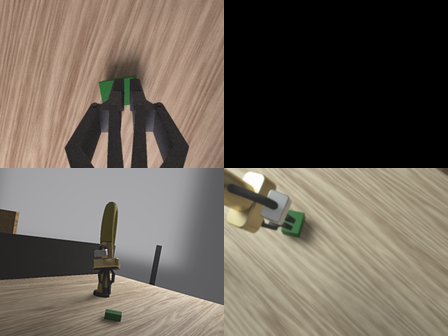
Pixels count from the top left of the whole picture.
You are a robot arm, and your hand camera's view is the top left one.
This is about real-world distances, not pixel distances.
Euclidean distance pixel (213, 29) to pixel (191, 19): 3.7 centimeters.
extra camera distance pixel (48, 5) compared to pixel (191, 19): 9.9 centimeters.
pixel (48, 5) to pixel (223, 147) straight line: 43.9 centimeters.
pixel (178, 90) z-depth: 22.0 centimeters.
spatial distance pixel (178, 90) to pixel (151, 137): 10.6 centimeters.
